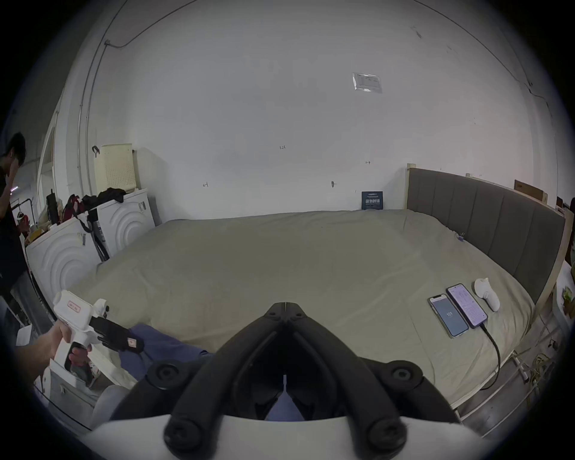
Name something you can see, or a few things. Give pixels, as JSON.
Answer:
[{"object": "white controller", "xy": [487, 293]}, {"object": "shirt", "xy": [162, 345]}, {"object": "grey headboard", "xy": [485, 224]}, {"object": "person", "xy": [8, 240]}]

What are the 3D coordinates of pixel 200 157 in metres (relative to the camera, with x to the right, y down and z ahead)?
(-0.684, -0.576, 1.153)

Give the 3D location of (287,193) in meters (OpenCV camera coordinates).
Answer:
(-0.001, -0.269, 1.217)

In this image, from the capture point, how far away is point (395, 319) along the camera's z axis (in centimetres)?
31.6

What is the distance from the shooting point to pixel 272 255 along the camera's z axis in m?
0.642

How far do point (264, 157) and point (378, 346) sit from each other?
1202 millimetres

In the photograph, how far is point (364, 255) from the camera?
582mm

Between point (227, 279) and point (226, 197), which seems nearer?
point (227, 279)

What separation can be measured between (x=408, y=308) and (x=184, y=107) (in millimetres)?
1802

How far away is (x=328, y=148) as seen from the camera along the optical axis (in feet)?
3.536

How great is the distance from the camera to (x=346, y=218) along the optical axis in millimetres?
963

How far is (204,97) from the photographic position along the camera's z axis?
965mm

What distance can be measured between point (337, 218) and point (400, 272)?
56.0 centimetres

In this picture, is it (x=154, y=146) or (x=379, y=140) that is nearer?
(x=379, y=140)

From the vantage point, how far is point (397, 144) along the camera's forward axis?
1003 millimetres

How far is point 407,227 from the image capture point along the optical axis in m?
0.738

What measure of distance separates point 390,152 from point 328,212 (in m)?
0.679

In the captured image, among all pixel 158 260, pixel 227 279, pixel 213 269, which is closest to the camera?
pixel 227 279
